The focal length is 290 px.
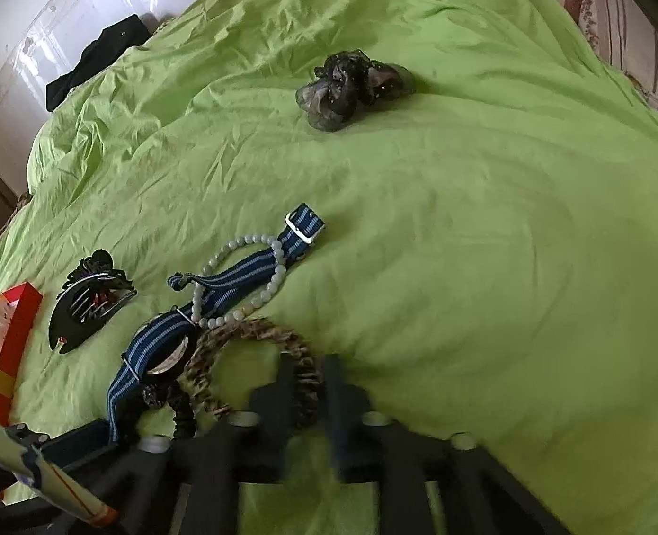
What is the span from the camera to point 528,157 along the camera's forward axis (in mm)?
154

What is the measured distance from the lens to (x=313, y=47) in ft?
0.896

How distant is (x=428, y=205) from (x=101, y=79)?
60.6 cm

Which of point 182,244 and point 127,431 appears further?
point 182,244

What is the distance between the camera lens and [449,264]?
12.9cm

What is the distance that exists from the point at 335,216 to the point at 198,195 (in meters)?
0.124

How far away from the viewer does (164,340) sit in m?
0.135

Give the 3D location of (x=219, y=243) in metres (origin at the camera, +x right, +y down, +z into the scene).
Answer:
(-0.070, -0.016, 0.177)

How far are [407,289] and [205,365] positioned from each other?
0.102 m

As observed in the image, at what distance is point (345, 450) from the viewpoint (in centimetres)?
6.7

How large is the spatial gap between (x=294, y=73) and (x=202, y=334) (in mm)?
310

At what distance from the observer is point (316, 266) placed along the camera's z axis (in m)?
0.150

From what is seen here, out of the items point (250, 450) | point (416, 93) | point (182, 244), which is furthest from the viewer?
point (416, 93)

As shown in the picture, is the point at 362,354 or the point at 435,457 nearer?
the point at 435,457

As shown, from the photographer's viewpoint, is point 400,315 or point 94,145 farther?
point 94,145

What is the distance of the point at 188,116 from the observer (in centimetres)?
30.5

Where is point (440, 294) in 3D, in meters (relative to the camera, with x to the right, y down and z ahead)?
(0.050, 0.011, 0.122)

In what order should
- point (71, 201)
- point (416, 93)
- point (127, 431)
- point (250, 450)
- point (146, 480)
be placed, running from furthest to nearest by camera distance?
point (71, 201) → point (416, 93) → point (127, 431) → point (250, 450) → point (146, 480)

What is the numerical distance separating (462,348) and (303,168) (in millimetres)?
161

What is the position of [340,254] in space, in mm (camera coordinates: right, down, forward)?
(6, -7, 151)

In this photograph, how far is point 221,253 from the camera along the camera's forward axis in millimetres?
171

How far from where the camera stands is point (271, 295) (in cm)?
14.8

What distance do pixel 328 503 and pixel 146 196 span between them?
0.981ft
